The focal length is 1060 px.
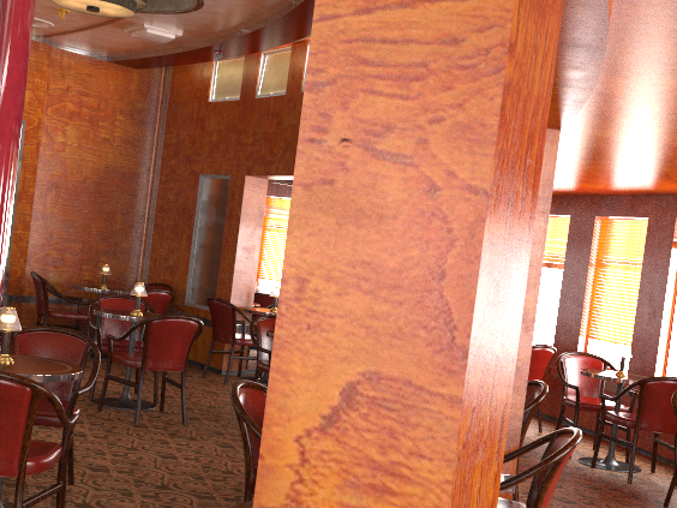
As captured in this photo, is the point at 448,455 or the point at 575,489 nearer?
the point at 448,455

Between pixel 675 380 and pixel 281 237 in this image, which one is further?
pixel 281 237

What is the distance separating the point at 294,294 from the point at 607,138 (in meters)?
5.04

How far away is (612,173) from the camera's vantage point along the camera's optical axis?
26.2 ft

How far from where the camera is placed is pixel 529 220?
5.23ft

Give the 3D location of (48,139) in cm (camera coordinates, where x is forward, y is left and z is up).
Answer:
(1143, 306, 120)

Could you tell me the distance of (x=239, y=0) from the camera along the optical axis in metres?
8.21

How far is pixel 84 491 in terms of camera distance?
5.56 metres

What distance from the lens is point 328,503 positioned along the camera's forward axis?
137cm

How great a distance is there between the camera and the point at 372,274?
4.48 ft

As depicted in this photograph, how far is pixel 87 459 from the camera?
6.33m

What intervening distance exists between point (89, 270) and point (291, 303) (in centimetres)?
1089

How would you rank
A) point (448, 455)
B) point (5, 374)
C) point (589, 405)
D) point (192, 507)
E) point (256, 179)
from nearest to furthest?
point (448, 455) → point (5, 374) → point (192, 507) → point (589, 405) → point (256, 179)

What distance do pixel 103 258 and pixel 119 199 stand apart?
0.69 m

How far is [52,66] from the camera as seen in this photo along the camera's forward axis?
1138 cm

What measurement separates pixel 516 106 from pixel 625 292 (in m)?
8.65

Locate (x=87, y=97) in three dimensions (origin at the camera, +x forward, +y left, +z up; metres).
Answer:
(11.73, 2.72, 1.69)

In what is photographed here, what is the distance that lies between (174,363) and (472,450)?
6.55 meters

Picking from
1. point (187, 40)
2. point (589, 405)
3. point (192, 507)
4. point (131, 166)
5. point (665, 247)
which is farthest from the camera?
point (131, 166)

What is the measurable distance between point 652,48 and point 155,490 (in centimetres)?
355

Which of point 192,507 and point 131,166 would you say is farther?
point 131,166

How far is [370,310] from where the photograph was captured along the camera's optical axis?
1.37 meters

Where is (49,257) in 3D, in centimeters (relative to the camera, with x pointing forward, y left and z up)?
(1156, 310, -4)
